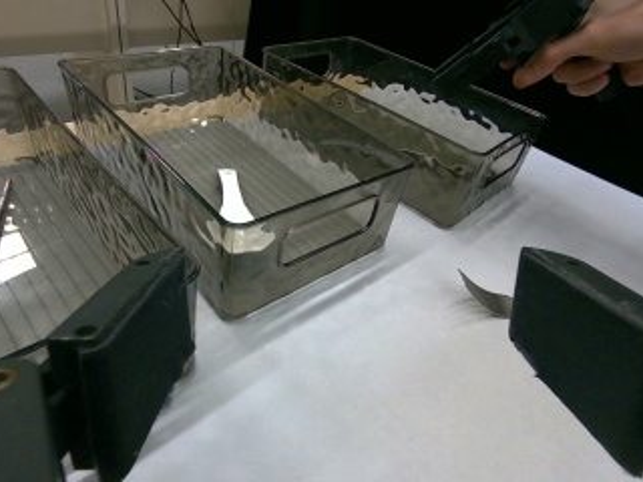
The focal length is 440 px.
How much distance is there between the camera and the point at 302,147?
392 mm

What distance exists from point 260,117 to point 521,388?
12.61 inches

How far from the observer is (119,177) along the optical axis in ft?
1.075

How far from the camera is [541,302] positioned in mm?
87

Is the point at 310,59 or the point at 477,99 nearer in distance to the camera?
the point at 477,99

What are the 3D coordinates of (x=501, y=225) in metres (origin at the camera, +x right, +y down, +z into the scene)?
(0.168, -0.014, 0.409)

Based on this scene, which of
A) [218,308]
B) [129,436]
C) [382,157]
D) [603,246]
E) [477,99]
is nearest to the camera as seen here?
[129,436]

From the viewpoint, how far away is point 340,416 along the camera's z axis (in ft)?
0.762

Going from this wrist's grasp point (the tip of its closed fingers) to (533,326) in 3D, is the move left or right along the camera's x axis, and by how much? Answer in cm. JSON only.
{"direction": "right", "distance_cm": 3.5}

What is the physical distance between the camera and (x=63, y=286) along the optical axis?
26.3cm

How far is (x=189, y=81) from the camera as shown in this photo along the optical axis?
0.433 meters

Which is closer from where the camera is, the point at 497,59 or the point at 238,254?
the point at 238,254

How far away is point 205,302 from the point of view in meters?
0.277

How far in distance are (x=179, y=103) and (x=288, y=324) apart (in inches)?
11.07

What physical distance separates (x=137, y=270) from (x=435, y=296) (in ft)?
0.868

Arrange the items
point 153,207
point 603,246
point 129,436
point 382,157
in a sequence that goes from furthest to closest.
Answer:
1. point 603,246
2. point 382,157
3. point 153,207
4. point 129,436

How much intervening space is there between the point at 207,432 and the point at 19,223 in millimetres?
205

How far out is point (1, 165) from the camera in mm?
344

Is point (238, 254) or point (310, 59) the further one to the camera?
point (310, 59)

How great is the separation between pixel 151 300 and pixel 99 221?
237 millimetres

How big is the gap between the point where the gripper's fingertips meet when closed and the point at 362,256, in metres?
0.222

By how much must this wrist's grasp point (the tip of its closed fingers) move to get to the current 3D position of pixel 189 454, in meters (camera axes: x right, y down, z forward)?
(-0.071, 0.093, 0.090)

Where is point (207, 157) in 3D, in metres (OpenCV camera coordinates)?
(-0.107, -0.079, 0.410)

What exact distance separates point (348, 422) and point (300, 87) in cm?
32.8

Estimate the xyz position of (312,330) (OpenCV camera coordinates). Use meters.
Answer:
(-0.006, 0.056, 0.274)

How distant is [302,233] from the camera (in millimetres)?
343

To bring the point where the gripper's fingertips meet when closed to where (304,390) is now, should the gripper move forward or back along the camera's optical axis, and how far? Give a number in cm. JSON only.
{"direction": "forward", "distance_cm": 12.8}
